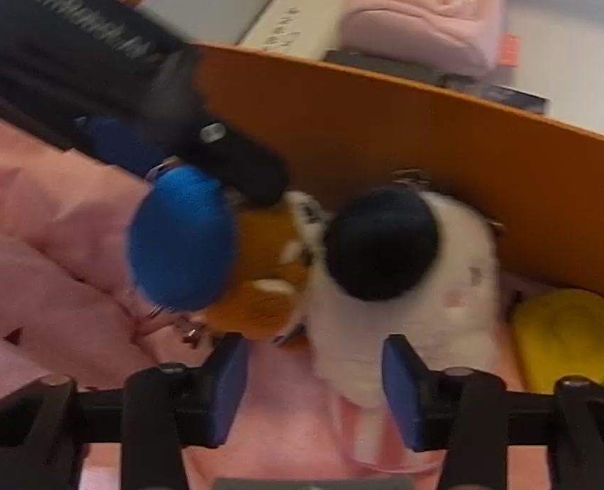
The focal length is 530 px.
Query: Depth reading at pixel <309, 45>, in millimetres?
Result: 314 mm.
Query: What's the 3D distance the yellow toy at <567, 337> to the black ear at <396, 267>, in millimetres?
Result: 106 mm.
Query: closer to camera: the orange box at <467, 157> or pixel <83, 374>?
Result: The orange box at <467, 157>.
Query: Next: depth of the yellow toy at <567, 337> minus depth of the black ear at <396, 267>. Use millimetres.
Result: 49 mm.
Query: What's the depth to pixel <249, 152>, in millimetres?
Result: 166 mm.
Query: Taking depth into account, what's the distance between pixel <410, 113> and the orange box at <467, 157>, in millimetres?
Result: 27 mm.
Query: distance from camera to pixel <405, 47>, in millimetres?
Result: 278 mm.
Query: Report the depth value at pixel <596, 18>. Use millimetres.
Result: 301 mm.
